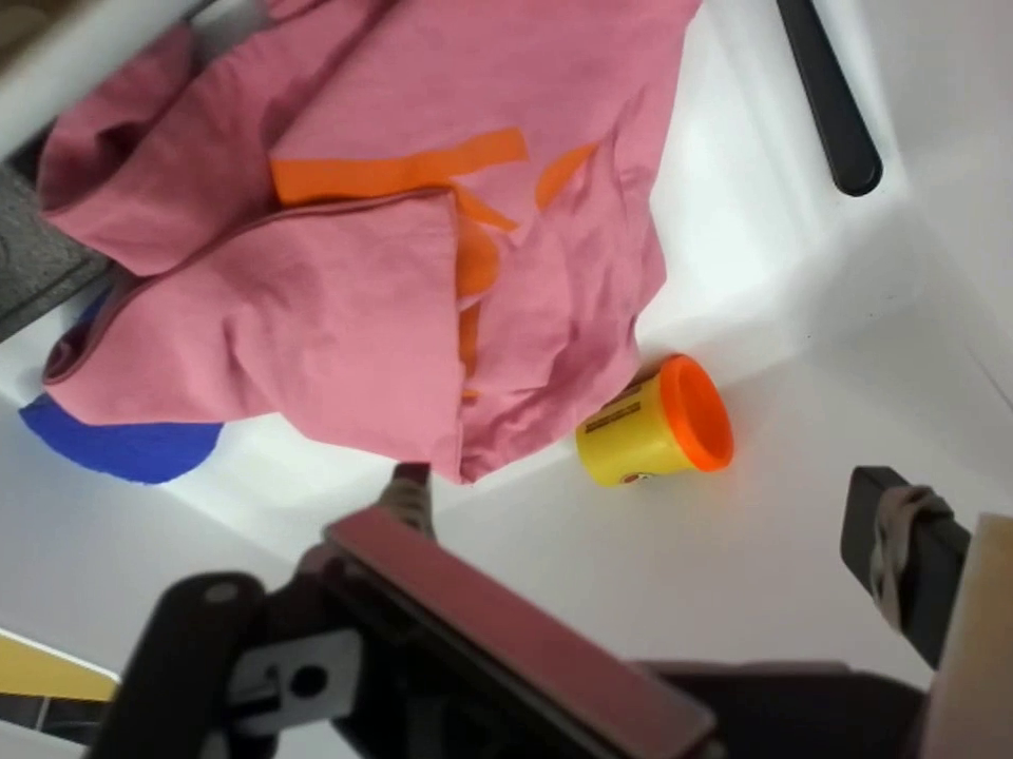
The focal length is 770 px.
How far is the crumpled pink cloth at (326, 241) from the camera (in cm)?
25.1
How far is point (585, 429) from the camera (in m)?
0.35
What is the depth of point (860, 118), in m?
0.27
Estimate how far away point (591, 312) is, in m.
0.30
